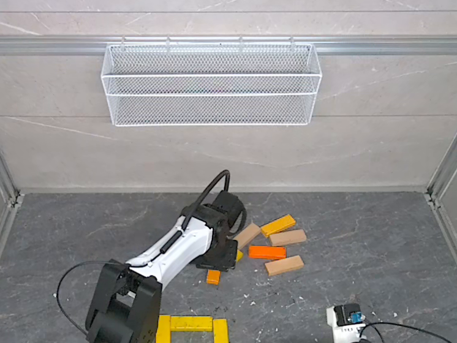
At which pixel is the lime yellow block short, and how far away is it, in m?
(220, 326), 0.960 m
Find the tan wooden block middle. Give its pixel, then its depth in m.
(290, 236), 1.127 m
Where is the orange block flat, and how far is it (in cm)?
(253, 252), 109.1 cm
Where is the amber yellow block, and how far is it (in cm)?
(283, 222), 115.8 cm
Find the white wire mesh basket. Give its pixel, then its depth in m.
(143, 90), 0.898 m
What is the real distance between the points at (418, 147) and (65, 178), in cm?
95.3
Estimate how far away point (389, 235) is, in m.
1.143
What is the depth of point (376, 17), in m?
0.905
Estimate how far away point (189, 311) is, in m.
0.998
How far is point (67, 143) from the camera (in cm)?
114.3
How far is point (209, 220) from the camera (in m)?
0.786
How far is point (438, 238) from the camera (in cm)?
114.5
